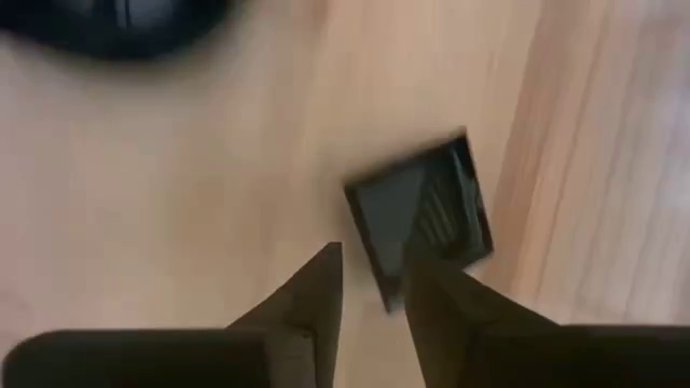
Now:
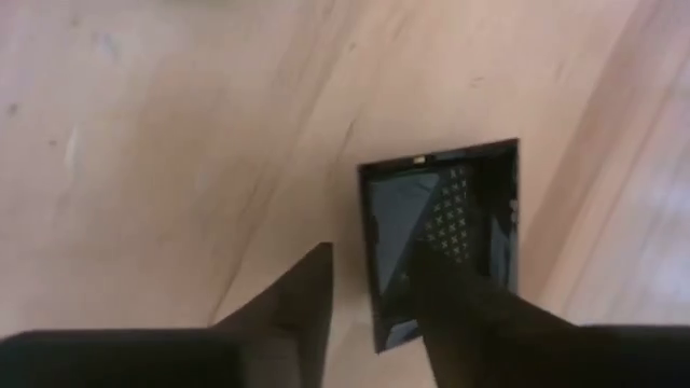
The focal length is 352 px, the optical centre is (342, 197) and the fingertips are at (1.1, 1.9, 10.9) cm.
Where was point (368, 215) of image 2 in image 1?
[360, 218]
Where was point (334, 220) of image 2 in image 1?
[333, 221]
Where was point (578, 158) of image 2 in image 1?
[526, 129]
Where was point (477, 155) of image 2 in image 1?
[429, 151]
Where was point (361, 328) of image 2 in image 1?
[372, 303]
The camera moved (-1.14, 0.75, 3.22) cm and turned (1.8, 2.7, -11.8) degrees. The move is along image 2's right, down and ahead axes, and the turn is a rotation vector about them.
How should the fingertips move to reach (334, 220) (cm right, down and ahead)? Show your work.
Same point in image 1: (333, 221)
Lens distortion: small
Without the rotation = (333, 221) rotated by (-1.8, -2.7, 11.8) degrees = (311, 228)
Parallax in x = 311 − 334 = -23 px
Pixels from centre = 311 − 342 = -31 px
Depth = (focal length × move right − pixels from centre × move ahead) / parallax = (352 × (-1.14) − (-31) × 3.22) / (-23) = (-401.28 − (-99.82)) / (-23) = -301.46 / (-23) = 13.1 cm
Right of the camera = (x − centre x) × depth / focal length = (334 − 342) × 13.1 / 352 = -0.3 cm
Down from the camera = (y − centre y) × depth / focal length = (220 − 197) × 13.1 / 352 = 0.9 cm
Offset = (right, down, depth) − fingertips = (-0.3, 0.9, 13.1) − (1.1, 1.9, 10.9) = (-1.4, -1.0, 2.2) cm
Between the fingers? no
